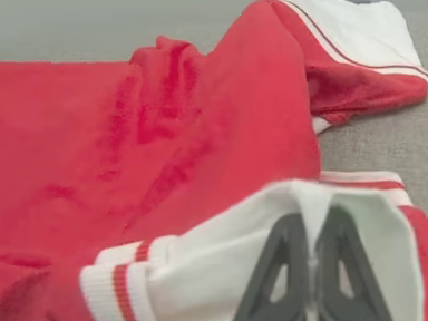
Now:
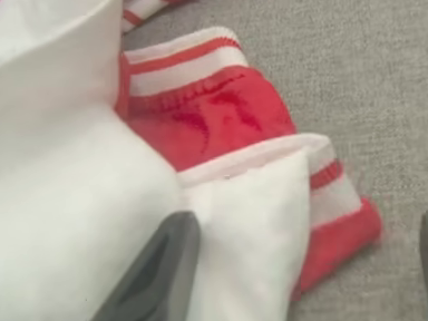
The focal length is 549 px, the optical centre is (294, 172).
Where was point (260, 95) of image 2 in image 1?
[426, 229]
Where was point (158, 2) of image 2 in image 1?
[326, 124]
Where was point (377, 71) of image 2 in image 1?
out of view
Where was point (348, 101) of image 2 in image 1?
out of view
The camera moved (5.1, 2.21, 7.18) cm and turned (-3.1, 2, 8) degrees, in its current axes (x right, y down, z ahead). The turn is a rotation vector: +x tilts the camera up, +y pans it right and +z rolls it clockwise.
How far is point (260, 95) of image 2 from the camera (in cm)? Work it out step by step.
Match in image 1: (426, 229)
Lens distortion: small
With the camera's turn undone = (426, 229) rotated by (3.1, -2, -8) degrees = (410, 182)
Shift in x = 410 - 260 = 150 px
Pixels from centre = 410 - 294 = 116 px
Depth = (focal length × move right - pixels from centre × move ahead) / shift = (549 × 5.1 - 116 × 7.18) / 150 = (2799.9 - 832.88) / 150 = 1967.02 / 150 = 13.1 cm
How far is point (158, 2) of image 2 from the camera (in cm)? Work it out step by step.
Match in image 1: (326, 124)
Lens distortion: small
With the camera's turn undone = (326, 124) rotated by (3.1, -2, -8) degrees = (298, 91)
Shift in x = 298 - 158 = 140 px
Pixels from centre = 298 - 294 = 4 px
Depth = (focal length × move right - pixels from centre × move ahead) / shift = (549 × 5.1 - 4 × 7.18) / 140 = (2799.9 - 28.72) / 140 = 2771.18 / 140 = 19.8 cm
